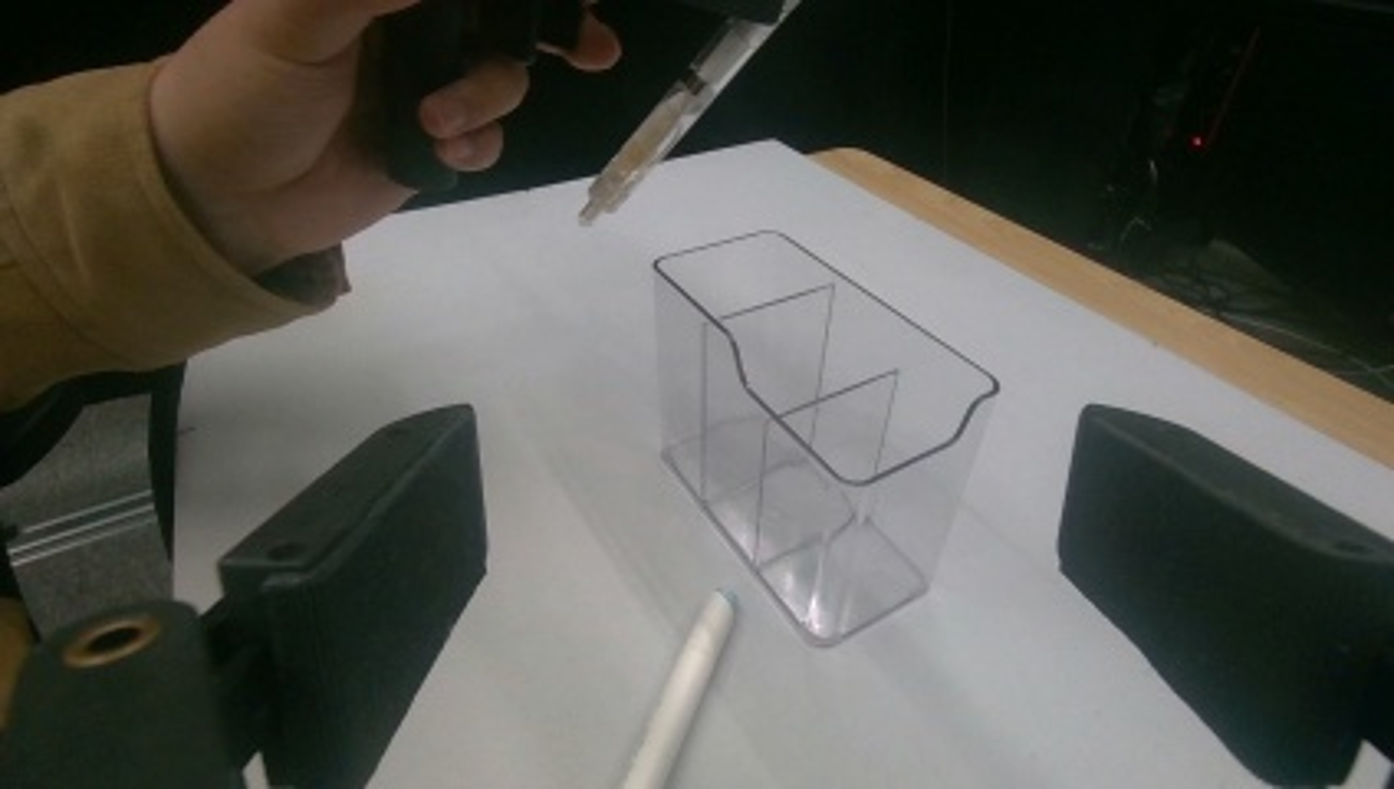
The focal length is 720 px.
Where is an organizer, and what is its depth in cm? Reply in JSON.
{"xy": [826, 409], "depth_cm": 25.2}
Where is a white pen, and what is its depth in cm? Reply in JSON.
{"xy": [669, 721], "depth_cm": 22.9}
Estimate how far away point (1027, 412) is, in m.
0.373
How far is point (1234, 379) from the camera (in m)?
0.427
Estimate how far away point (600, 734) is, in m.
0.236
